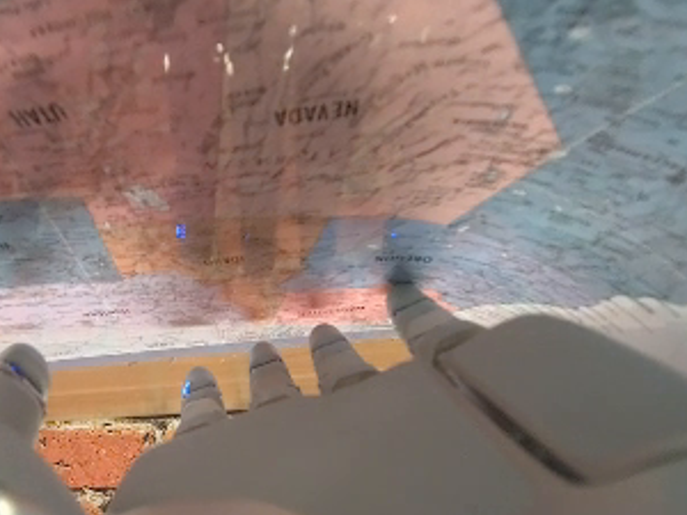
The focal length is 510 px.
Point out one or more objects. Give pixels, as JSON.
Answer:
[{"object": "printed sheet", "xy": [156, 74]}]

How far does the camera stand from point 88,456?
1.630 ft

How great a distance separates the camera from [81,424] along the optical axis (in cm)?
50.6

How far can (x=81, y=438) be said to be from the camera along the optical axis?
0.50 m

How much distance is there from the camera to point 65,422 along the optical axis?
1.678ft
